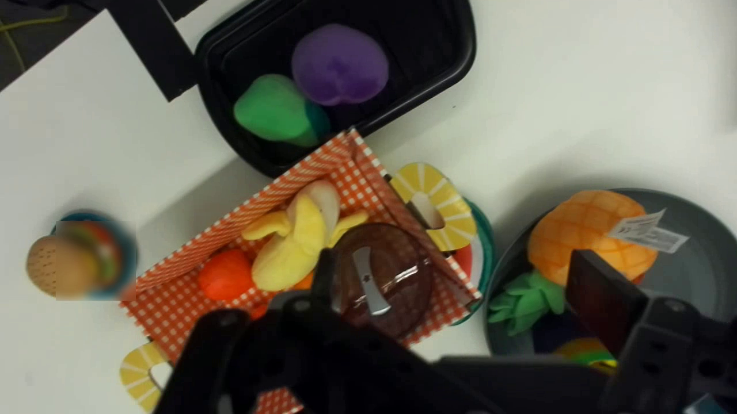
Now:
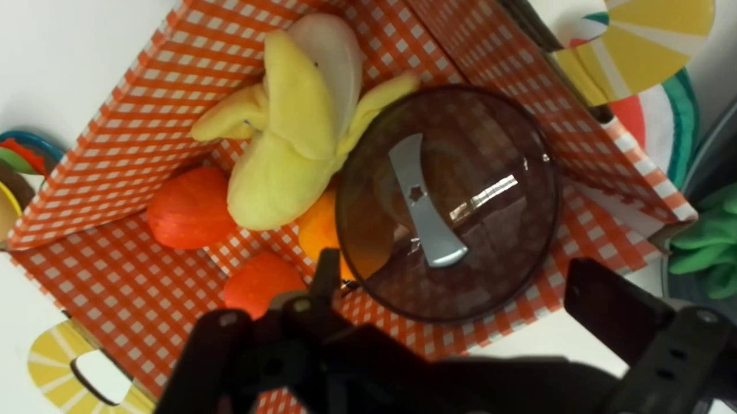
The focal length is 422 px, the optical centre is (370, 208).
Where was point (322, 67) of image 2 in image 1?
[323, 211]
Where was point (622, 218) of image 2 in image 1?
[457, 295]
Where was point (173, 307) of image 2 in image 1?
hidden
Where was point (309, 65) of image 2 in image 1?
[317, 210]
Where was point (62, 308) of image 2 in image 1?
[148, 335]
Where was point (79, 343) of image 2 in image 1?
[156, 357]
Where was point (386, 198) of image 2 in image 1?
[348, 277]
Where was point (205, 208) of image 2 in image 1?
[236, 276]
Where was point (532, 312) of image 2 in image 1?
[418, 338]
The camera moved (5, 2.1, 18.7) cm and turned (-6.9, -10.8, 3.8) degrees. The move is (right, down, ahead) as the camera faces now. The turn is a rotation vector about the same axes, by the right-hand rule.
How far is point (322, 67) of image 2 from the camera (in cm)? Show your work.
In image 1: (323, 211)
Lens distortion: small
Without the rotation = (323, 211) rotated by (6.9, 10.8, -3.8) degrees = (401, 160)
Disparity in y = 160 - 67 = 93 px
Pixels from centre = 160 - 208 = -48 px
Depth = (focal length × move down - pixels from centre × move ahead) / disparity = (422 × 2.1 - (-48) × 18.7) / 93 = (886.2 - (-897.6)) / 93 = 1783.8 / 93 = 19.2 cm
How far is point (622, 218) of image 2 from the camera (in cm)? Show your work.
In image 1: (457, 295)
Lens distortion: small
Without the rotation = (457, 295) rotated by (6.9, 10.8, -3.8) degrees = (546, 238)
Disparity in x = 546 - 622 = -76 px
Pixels from centre = 546 - 370 = 176 px
Depth = (focal length × move right - pixels from centre × move ahead) / disparity = (422 × 5 - 176 × 18.7) / (-76) = (2110 - 3291.2) / (-76) = -1181.2 / (-76) = 15.5 cm
